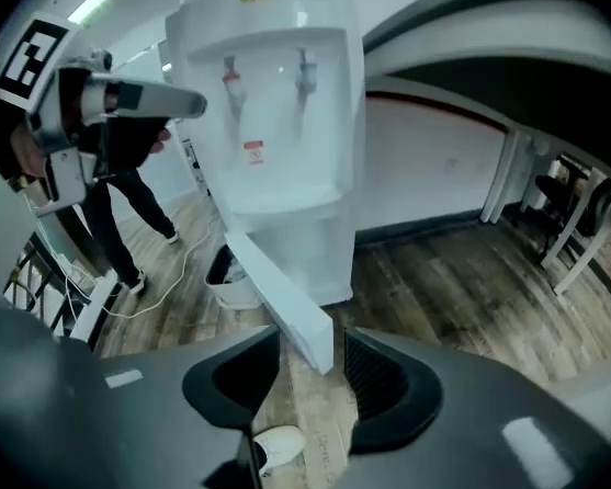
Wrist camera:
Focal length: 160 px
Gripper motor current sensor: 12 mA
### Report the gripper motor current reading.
The gripper motor current reading is 12 mA.

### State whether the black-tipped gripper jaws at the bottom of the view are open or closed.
The gripper jaws are open, with a gap between them.

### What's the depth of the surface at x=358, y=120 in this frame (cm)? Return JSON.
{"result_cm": 22.7}

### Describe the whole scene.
A gripper with black fingertips is in front of a white water dispenser in a room with a wood-look floor. A person in dark trousers stands on the left near a white cable, and another gripper-like device with a black-and-white marker is at the upper left. Some dark seats with pale legs are visible on the right.

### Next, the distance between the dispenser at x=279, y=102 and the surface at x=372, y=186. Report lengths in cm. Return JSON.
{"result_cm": 50.4}

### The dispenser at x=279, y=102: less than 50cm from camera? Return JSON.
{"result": true}

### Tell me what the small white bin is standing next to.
The small white bin is on the floor next to the water dispenser.

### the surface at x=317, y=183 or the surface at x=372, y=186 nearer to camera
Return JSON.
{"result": "surface at x=317, y=183"}

